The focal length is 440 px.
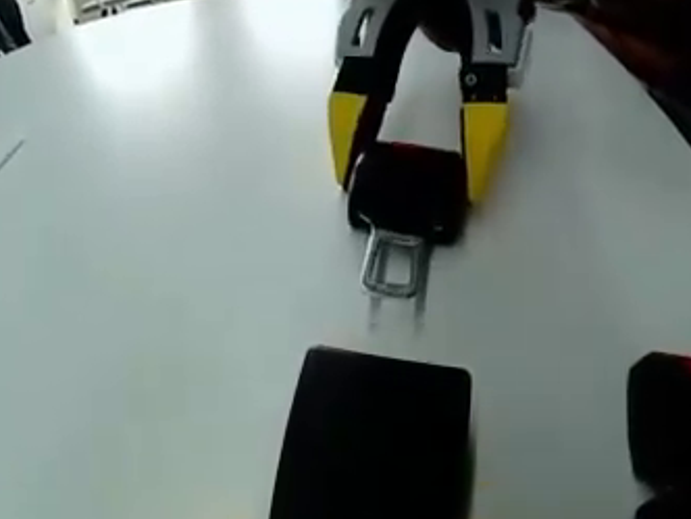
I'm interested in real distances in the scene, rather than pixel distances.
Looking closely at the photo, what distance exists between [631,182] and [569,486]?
200 mm

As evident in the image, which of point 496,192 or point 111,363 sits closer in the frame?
point 111,363

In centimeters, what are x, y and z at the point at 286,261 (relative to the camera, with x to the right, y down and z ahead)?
(-2.5, 0.1, 18.9)

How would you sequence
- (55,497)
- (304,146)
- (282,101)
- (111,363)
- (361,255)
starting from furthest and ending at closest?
1. (282,101)
2. (304,146)
3. (361,255)
4. (111,363)
5. (55,497)

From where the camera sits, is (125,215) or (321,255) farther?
(125,215)

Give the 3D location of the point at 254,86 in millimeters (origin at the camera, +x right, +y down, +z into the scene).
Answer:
(-68, -132, 312)

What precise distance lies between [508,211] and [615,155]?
4.71 inches

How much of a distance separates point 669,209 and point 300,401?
24.8 cm

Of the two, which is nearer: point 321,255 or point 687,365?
point 687,365

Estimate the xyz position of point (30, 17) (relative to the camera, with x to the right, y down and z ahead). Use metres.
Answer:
(-2.438, -2.027, 2.431)

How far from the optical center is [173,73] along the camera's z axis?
350 millimetres

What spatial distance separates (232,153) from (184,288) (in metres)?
0.10

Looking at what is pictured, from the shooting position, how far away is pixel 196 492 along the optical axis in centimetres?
12.3

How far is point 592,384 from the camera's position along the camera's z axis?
0.14 m

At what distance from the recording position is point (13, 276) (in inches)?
7.63

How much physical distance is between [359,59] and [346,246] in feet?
0.32

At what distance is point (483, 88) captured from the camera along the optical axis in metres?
0.19

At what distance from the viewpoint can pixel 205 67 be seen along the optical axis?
0.35 meters

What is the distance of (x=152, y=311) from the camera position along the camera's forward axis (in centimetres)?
17.4

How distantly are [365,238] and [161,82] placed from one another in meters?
0.26

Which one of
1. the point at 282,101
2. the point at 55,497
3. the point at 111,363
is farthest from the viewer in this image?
the point at 282,101

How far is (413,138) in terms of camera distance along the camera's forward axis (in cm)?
25.4

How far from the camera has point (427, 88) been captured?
0.30 m
